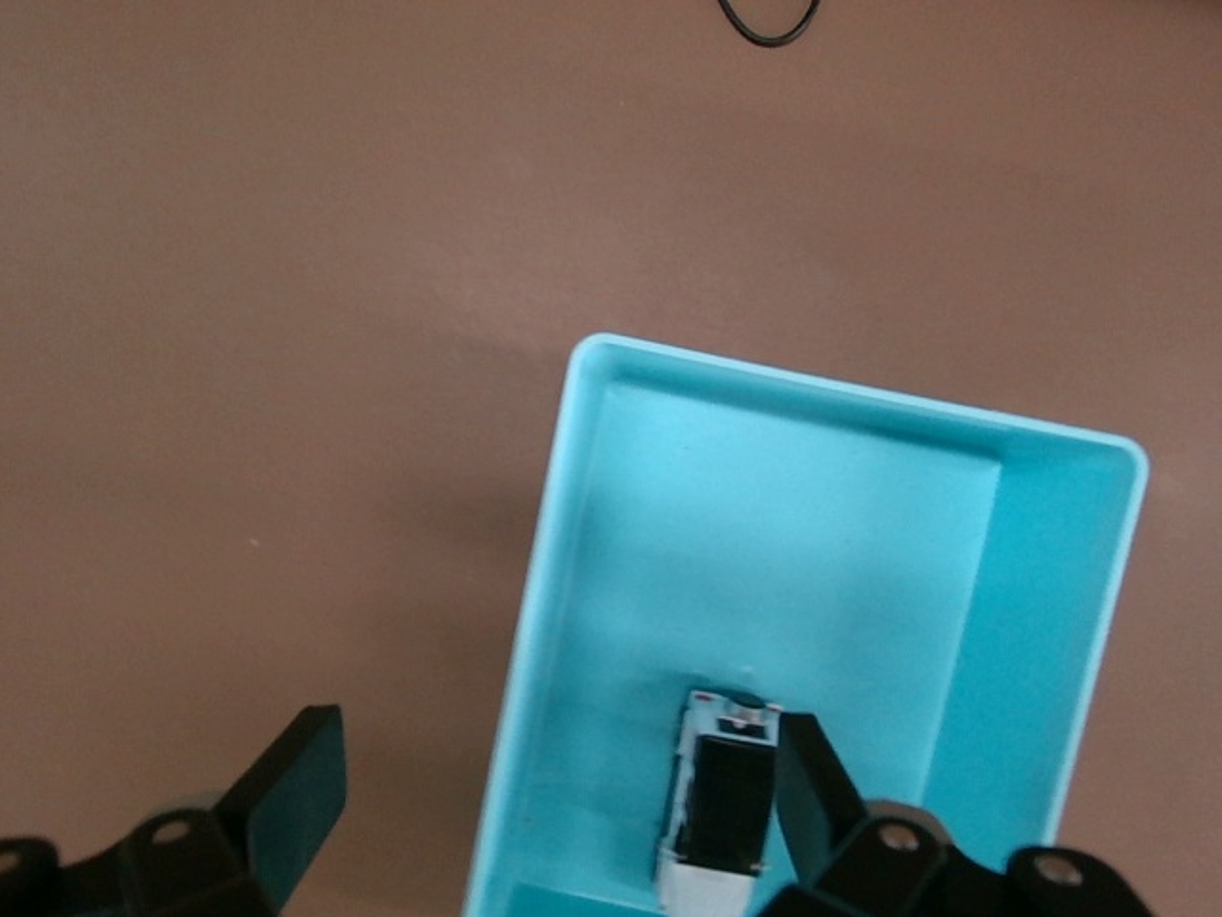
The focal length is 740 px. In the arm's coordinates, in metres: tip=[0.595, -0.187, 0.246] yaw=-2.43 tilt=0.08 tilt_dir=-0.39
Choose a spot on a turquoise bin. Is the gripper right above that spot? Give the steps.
Turquoise bin: at (892, 564)
Going straight down, the gripper lands at: (609, 551)
Offset right in the picture ≈ 0.156 m
Offset up in the picture ≈ -0.009 m
Picture right, in the arm's axes = (cos(yaw), sin(yaw)) = (cos(-2.43), sin(-2.43)) = (-0.757, -0.653)
Picture up, in the arm's axes = (-sin(yaw), cos(yaw)) = (0.653, -0.757)
Move = offset right × picture right + offset up × picture up = 0.156 × (-0.757, -0.653) + (-0.009) × (0.653, -0.757) = (-0.124, -0.095) m
New position = tip + move = (0.595, -0.187) + (-0.124, -0.095) = (0.471, -0.282) m
Distance to move = √((-0.124)² + (-0.095)²) = 0.156 m
Lined up (within 0.02 m)? 0.156 ≥ 0.02, so no
